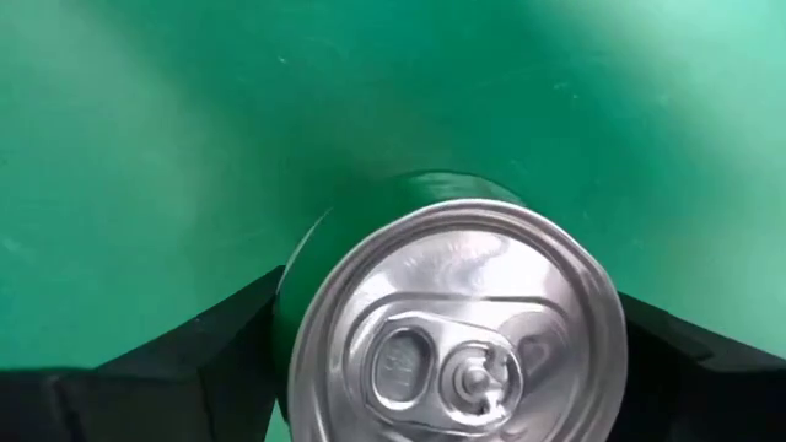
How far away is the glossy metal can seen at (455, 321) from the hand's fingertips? Looks like 4.2 cm.
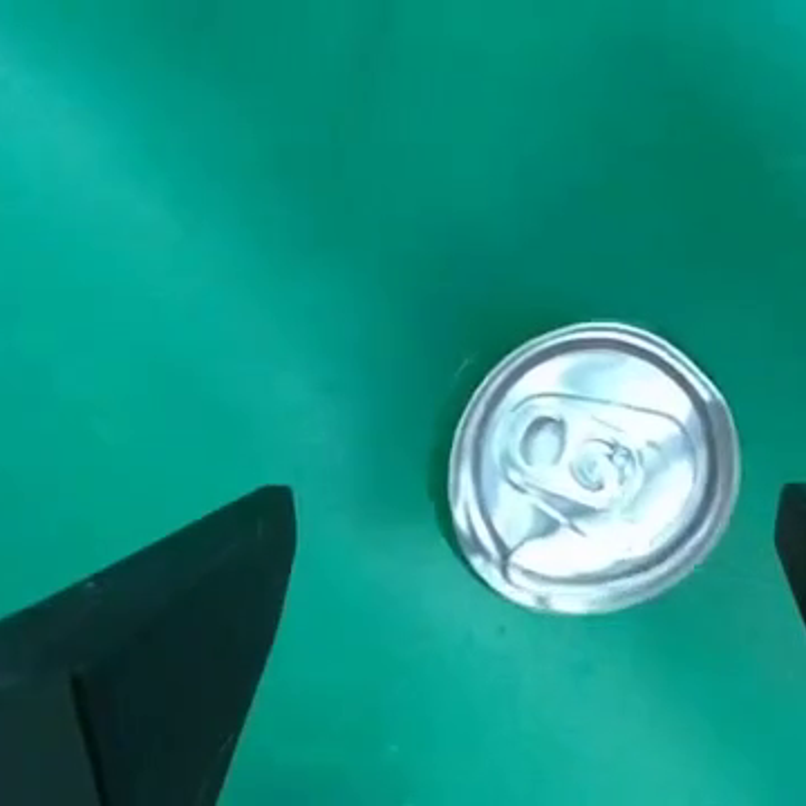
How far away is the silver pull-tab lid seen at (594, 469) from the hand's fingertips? Looks like 2.9 cm.
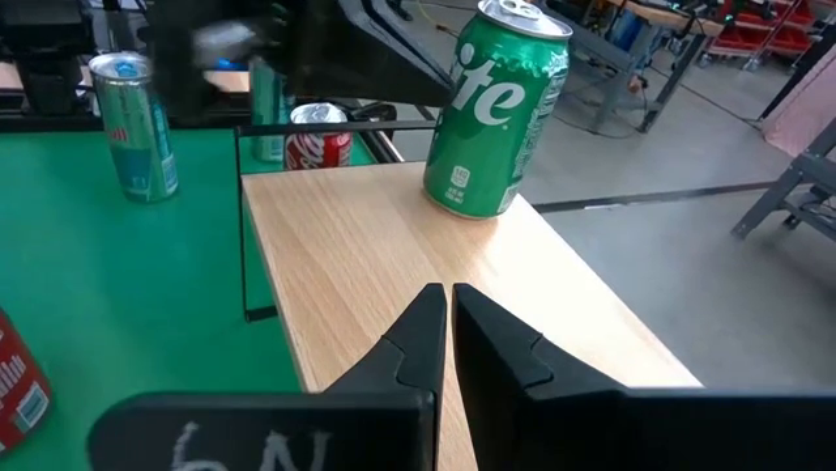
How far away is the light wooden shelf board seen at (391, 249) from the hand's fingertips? Looks like 14.8 cm.
